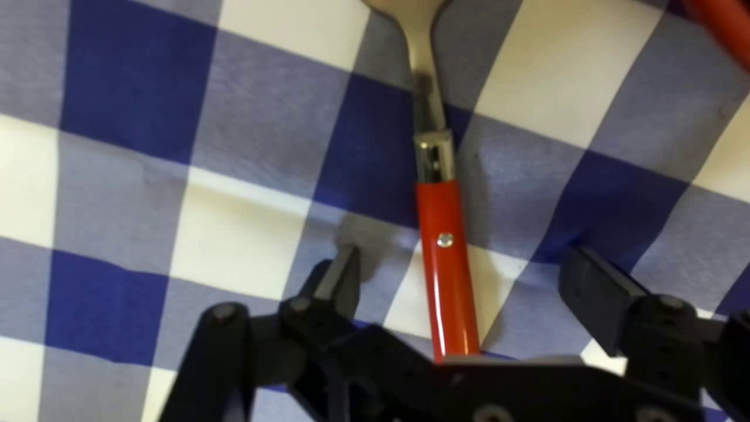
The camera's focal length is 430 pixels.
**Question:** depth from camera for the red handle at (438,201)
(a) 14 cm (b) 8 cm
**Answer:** a

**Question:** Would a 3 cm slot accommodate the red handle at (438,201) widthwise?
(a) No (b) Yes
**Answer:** b

